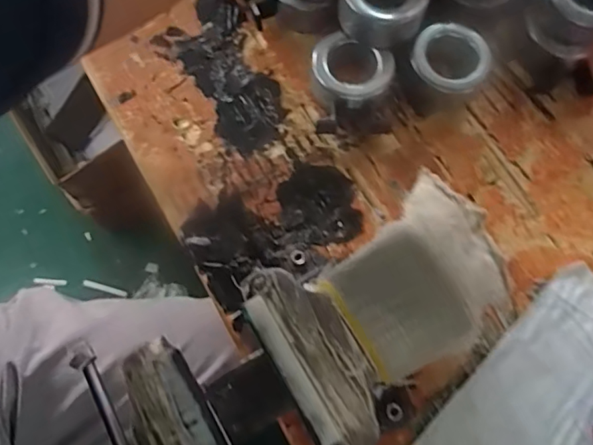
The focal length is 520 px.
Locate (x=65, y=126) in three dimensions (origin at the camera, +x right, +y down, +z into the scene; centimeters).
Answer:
(-46.2, -19.3, 98.8)

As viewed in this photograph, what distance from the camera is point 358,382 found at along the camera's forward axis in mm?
284

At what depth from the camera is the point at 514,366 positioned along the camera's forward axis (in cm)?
41.1

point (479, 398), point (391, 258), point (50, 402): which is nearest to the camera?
point (391, 258)

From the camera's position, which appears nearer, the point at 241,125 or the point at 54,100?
the point at 241,125

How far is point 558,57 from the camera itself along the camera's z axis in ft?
1.482

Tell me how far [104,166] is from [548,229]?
762 millimetres

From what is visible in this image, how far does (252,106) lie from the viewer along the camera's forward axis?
1.491ft

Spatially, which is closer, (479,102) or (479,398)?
(479,398)

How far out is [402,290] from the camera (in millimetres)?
304

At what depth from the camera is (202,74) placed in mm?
461

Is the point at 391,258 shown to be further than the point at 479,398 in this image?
No

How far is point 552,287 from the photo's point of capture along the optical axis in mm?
427

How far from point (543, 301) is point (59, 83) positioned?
0.921 meters

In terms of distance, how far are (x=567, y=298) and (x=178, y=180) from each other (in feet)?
1.072

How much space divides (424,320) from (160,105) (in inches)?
11.61

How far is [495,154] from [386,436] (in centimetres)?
24.7

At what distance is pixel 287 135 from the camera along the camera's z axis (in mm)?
449

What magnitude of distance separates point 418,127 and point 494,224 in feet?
0.337

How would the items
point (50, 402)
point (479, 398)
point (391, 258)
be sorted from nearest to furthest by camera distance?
1. point (391, 258)
2. point (479, 398)
3. point (50, 402)

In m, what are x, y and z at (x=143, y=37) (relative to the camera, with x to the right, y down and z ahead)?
(-0.146, -0.177, 0.467)

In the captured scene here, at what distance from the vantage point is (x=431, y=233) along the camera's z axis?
32.4cm

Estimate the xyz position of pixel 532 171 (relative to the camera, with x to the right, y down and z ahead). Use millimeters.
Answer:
(202, -46, 456)
